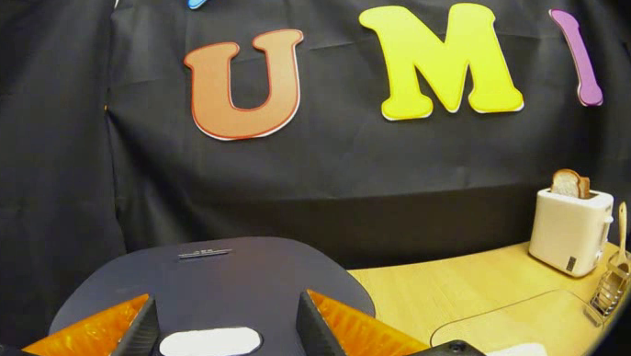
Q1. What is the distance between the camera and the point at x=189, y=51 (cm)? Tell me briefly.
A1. The point at x=189, y=51 sits 64.9 centimeters from the camera.

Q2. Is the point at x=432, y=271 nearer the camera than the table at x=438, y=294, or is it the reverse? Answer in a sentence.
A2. Between the point at x=432, y=271 and the table at x=438, y=294, the one closer to the camera is the table at x=438, y=294.

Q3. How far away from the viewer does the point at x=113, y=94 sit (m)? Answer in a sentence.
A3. Measured from the camera, the point at x=113, y=94 is 0.640 meters away.

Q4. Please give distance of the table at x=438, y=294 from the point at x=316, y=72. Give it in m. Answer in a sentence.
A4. A straight line from the table at x=438, y=294 to the point at x=316, y=72 would be 0.556 meters long.

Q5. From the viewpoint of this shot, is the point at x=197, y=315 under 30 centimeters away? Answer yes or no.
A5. yes

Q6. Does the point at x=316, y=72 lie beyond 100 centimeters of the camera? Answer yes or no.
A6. no

